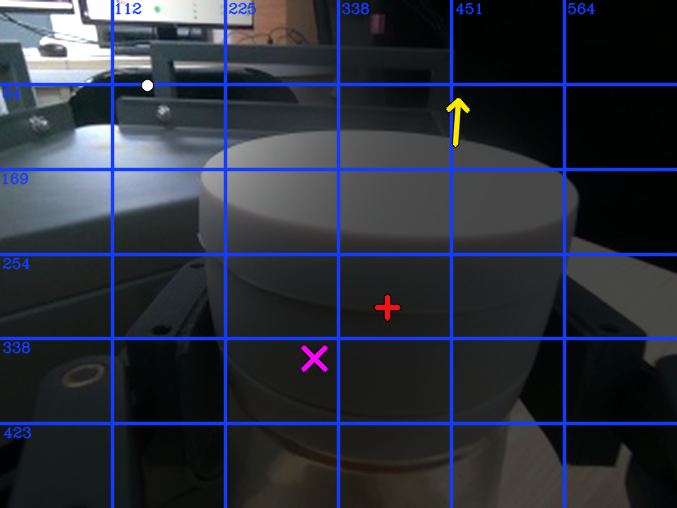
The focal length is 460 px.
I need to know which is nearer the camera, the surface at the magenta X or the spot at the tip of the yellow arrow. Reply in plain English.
the surface at the magenta X
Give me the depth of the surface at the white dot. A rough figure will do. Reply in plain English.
Around 76 centimetres.
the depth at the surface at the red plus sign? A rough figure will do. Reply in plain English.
6 centimetres, roughly.
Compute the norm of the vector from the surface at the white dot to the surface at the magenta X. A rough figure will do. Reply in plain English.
~82 centimetres
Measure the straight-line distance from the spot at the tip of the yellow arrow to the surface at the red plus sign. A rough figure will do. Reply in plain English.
That's roughly 157 centimetres.
